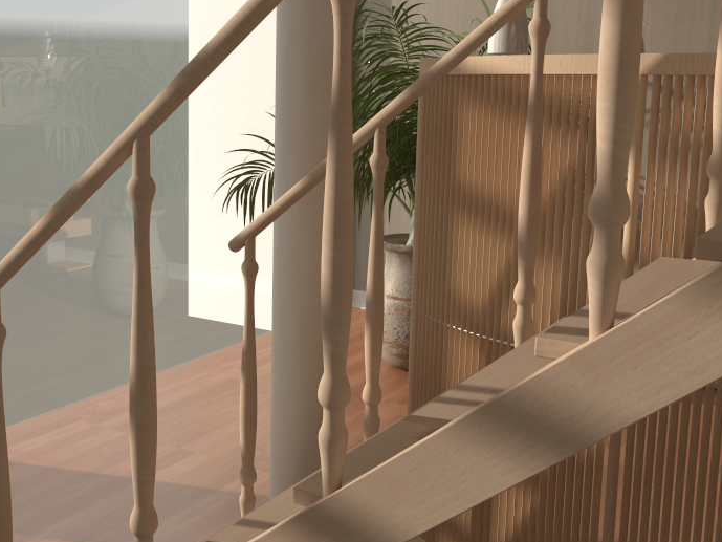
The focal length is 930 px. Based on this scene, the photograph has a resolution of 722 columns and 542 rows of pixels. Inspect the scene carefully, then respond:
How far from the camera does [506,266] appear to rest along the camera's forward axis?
257 cm

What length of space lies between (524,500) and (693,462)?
0.48 meters

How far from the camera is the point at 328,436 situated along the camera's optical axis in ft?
5.01

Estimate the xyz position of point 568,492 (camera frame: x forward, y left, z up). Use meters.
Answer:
(2.53, -0.55, -0.58)

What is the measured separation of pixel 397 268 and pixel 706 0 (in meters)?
2.34

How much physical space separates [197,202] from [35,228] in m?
3.39

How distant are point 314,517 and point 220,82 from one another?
158 inches

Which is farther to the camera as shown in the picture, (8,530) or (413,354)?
(413,354)

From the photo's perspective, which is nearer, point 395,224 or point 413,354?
point 413,354

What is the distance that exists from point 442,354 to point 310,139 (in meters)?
0.77

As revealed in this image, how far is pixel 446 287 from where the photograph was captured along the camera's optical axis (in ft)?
9.05

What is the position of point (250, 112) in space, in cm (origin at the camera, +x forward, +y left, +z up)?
(551, 66, 95)

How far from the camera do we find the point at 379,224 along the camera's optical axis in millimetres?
2494

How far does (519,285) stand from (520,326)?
10cm

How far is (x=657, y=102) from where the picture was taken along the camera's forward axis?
7.39ft

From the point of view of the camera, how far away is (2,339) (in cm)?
193

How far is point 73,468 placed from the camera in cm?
376

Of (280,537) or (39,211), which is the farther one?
(39,211)

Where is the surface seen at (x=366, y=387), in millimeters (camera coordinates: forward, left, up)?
(2582, -13, -320)

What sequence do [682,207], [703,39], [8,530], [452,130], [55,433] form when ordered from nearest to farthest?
[8,530] → [682,207] → [452,130] → [55,433] → [703,39]

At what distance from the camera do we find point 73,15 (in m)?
4.20

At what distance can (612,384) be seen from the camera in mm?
1277

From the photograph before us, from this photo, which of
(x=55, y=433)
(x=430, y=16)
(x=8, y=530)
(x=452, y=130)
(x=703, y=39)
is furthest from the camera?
(x=430, y=16)
